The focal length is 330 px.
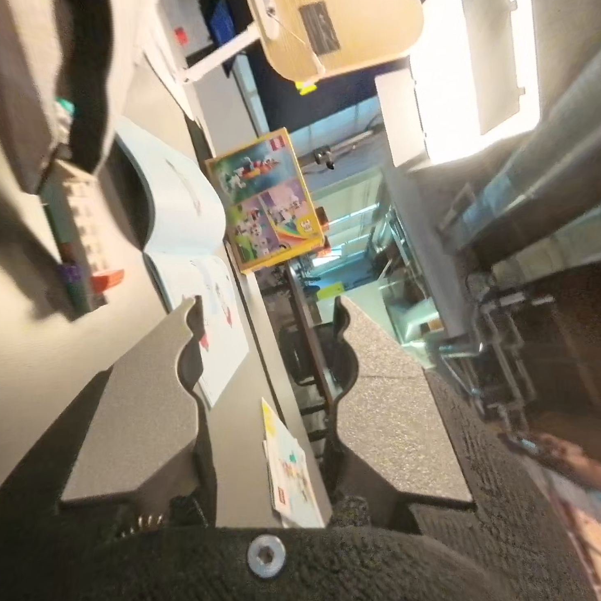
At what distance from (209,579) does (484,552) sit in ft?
0.145

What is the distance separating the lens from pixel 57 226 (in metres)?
0.134

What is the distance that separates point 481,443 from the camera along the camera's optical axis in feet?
0.241

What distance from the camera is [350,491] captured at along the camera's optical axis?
0.228ft

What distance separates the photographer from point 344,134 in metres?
5.179

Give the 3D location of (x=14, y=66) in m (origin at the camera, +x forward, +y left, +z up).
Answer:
(0.103, 0.092, 0.074)

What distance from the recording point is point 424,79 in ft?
2.212

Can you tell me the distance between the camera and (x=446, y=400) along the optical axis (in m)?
0.084

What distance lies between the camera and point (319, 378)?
2.426 meters

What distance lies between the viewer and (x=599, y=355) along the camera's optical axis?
346.3cm

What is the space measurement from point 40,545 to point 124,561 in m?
0.017

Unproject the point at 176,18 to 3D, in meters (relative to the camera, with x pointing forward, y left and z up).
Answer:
(2.459, 0.916, 1.982)

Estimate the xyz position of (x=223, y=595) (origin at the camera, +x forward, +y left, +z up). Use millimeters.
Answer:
(41, 11, -41)

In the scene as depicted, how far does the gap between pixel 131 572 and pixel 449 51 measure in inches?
26.53

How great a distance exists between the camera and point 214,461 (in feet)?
0.714
